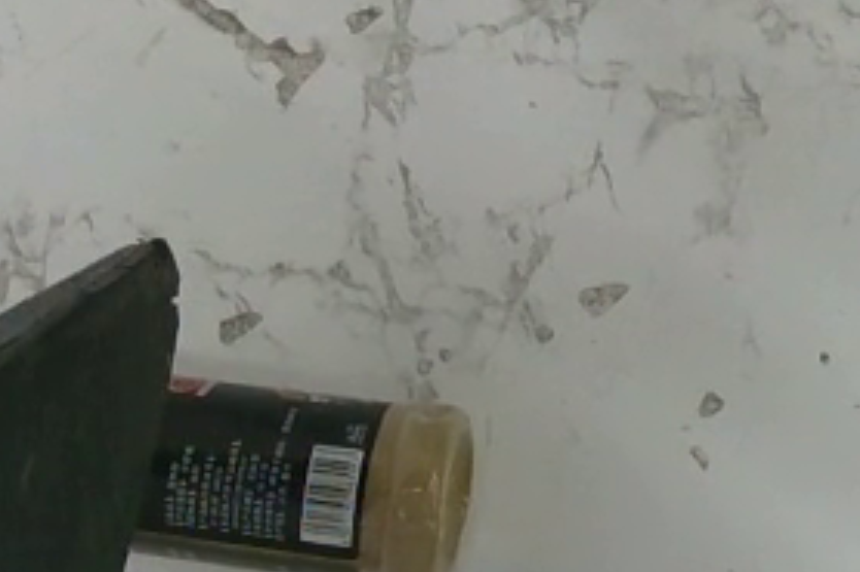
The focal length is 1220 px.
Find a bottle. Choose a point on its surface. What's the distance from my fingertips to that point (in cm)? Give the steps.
Where the fingertips would meet: at (520, 270), depth ~ 14.9 cm
Bottle: at (301, 483), depth ~ 23.8 cm
Ahead = object depth - fingertip depth = 23.8 - 14.9 = 8.9 cm
Right of the fingertips ~ -4.4 cm
Down from the fingertips ~ 5.3 cm
Total distance = sqrt(ahead**2 + right**2 + down**2) = sqrt(8.9**2 + (-4.4)**2 + 5.3**2) = 11.3 cm
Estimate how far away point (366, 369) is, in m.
0.279
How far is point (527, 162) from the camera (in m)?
0.288
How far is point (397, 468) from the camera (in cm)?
23.8
